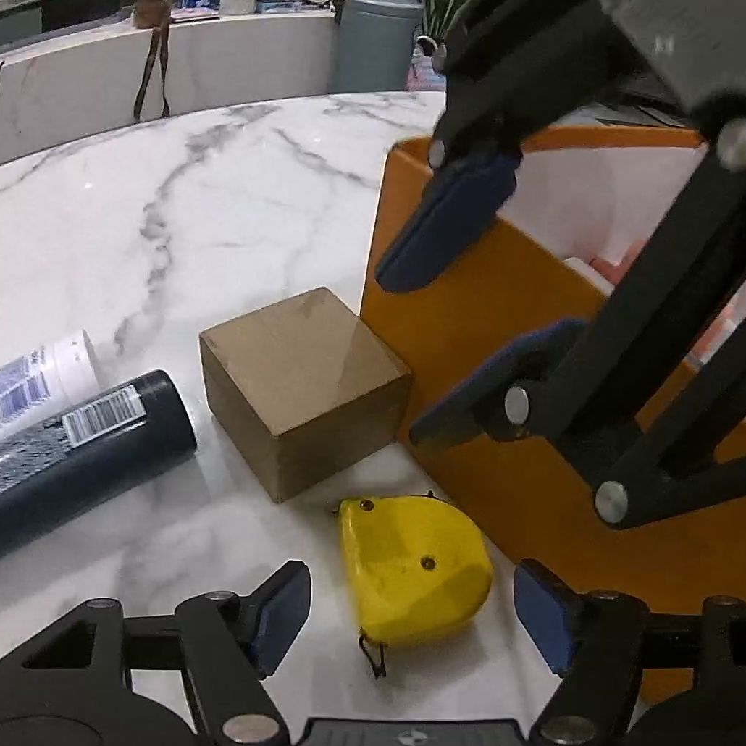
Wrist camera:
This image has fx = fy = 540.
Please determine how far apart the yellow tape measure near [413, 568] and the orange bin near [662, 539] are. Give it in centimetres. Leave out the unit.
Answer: 8.1
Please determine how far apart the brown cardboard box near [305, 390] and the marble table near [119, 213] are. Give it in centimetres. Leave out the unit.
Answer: 24.6
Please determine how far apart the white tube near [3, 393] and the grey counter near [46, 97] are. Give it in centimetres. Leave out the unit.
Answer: 151.5
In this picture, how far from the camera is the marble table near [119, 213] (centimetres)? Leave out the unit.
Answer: 30.6
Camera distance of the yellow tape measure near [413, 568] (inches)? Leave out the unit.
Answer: 7.0
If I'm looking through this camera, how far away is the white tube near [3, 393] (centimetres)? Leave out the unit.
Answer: 18.0
